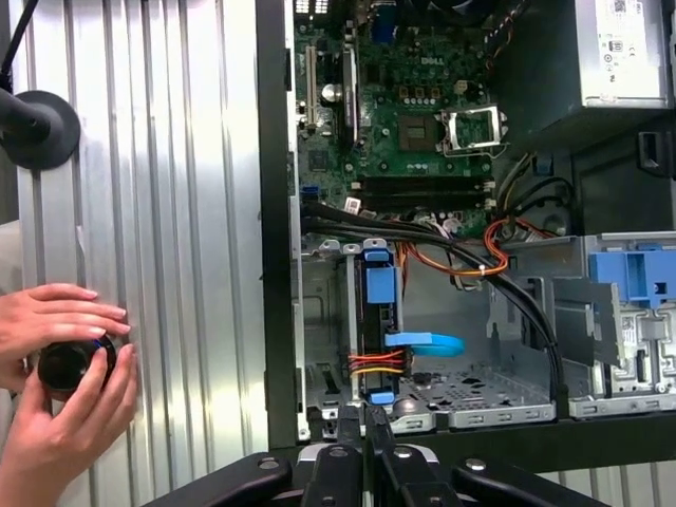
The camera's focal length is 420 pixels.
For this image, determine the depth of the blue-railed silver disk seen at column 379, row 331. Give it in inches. approximately 12.5in
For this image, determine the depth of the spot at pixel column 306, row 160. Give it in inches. approximately 17.9in
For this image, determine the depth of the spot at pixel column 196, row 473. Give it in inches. approximately 16.7in
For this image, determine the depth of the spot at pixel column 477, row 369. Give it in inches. approximately 18.2in
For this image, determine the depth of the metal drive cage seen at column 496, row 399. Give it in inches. approximately 14.7in
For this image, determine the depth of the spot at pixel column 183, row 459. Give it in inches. approximately 16.7in
